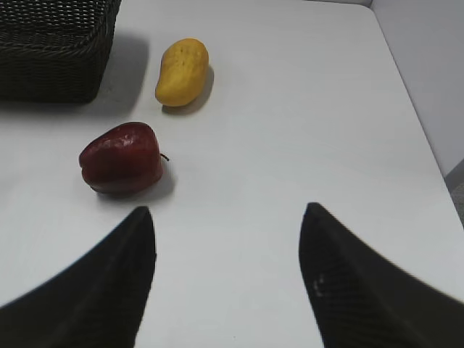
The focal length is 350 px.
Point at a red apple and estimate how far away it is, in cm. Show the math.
Location: (119, 163)
Endpoints: (81, 174), (158, 148)
Size in pixels = sqrt((158 - 81)^2 + (174 - 148)^2) = 81 px
Real size: about 7.7 cm
Depth = focal length * real size / size in pixels = 350 * 7.7 / 81 = 33.3 cm
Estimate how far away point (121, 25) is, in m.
0.571
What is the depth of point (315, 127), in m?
0.463
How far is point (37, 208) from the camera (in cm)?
36.2
